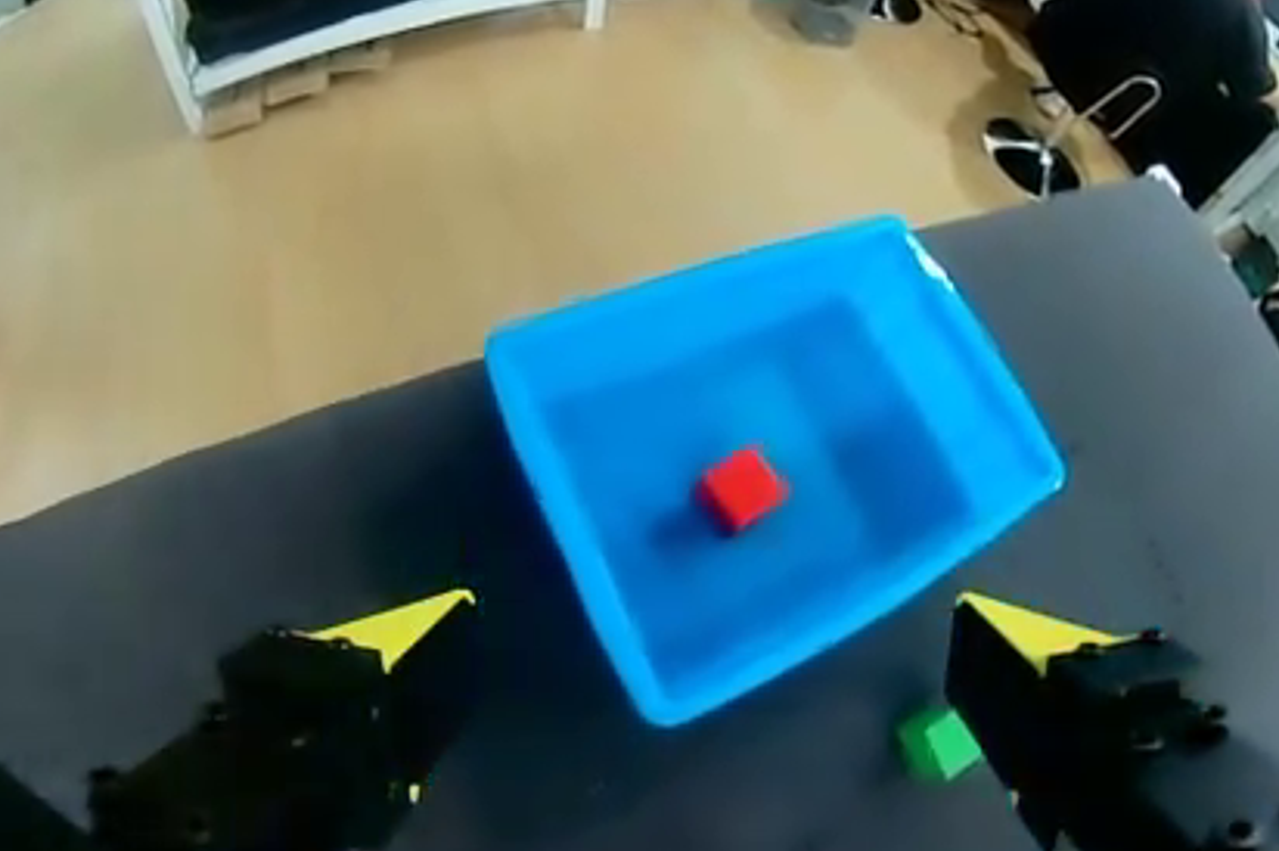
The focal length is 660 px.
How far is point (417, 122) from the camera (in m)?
1.310
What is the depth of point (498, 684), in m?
0.256
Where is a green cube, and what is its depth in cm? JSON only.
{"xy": [935, 737], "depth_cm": 25.3}
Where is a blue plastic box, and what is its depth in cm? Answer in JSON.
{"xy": [830, 352], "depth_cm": 36.7}
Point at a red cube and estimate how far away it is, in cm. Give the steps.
Location: (740, 489)
Edge pixels: (708, 511), (770, 470)
Size in pixels = √((770 − 708)² + (511 − 470)²) = 74 px
Physical size ≈ 3.3 cm
Depth = focal length × physical size ÷ size in pixels = 660 × 3.3 ÷ 74 = 29.4 cm
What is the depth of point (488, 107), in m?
1.371
